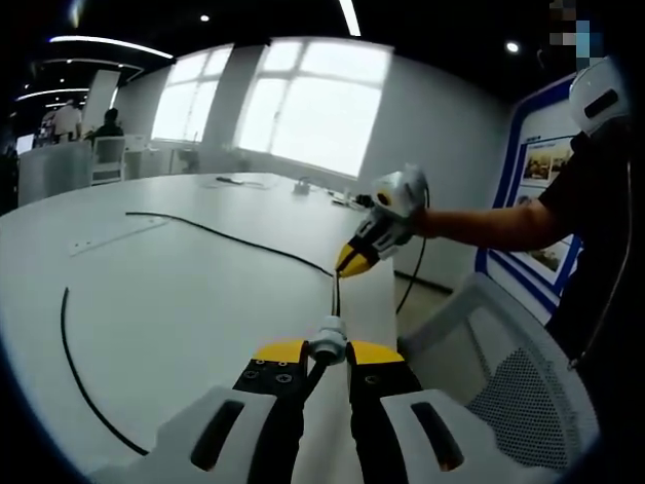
How far is the gland at 328,339 from the spot at pixel 374,220? -> 27.3 centimeters
How far into the scene is the spot at pixel 356,62, counting from the camera? -> 198.7 centimeters
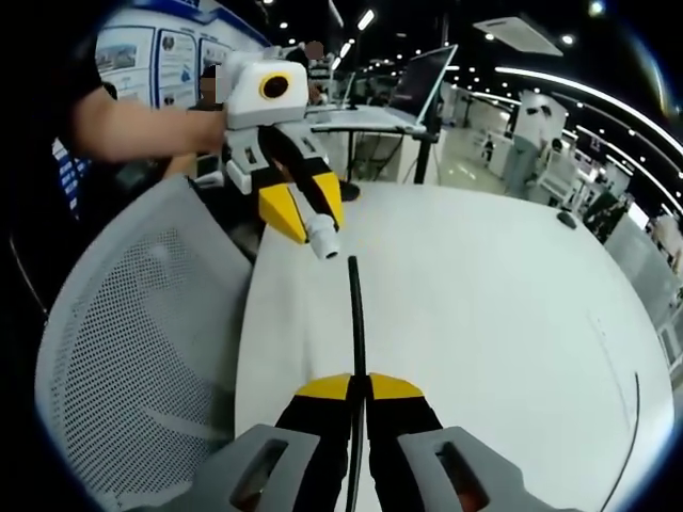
How far is the spot at pixel 434,168 from the pale tube at 322,238? -> 194.4 centimeters
How far into the scene is the spot at pixel 273,264, counting from the camera? -> 30.0 centimeters
